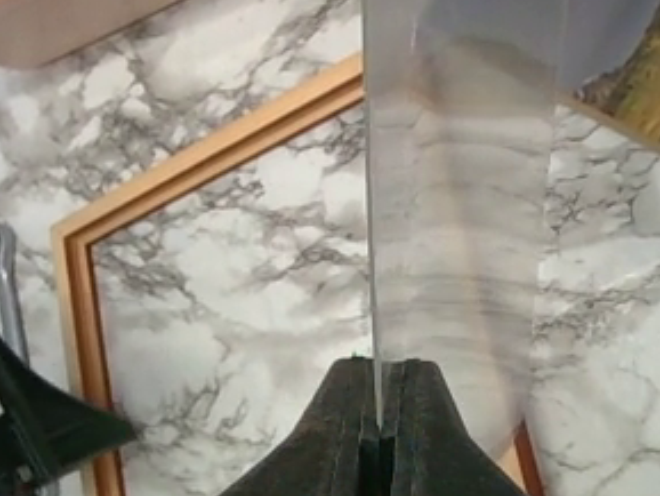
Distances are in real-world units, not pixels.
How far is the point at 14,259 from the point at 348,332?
344 mm

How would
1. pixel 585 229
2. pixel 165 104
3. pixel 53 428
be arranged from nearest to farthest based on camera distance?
pixel 585 229 < pixel 53 428 < pixel 165 104

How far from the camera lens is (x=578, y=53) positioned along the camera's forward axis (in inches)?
18.09

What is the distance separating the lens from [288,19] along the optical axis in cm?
59.3

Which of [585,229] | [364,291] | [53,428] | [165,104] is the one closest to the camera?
[585,229]

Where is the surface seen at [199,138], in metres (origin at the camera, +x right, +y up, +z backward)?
(-0.088, 0.075, -0.631)

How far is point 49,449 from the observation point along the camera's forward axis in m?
0.559

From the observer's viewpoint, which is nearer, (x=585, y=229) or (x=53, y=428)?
(x=585, y=229)

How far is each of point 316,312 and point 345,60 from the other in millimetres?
154

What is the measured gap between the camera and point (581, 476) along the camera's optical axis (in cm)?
43.4

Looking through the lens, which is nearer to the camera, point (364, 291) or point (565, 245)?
point (565, 245)

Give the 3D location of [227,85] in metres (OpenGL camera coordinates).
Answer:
(-0.068, 0.110, -0.621)

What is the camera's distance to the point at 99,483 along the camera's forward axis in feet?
2.098

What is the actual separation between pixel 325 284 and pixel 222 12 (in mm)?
215

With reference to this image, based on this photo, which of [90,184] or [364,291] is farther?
[90,184]

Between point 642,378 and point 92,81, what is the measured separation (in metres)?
0.483

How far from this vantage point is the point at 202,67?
0.639 meters

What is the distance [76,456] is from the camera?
58.0 centimetres

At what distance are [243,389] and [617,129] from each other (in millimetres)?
286

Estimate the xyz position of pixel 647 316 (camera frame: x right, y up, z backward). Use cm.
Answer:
(15.4, -3.3, -42.2)

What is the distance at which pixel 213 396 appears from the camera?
596mm

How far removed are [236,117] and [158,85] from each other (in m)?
0.086

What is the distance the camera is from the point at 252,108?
60.4cm
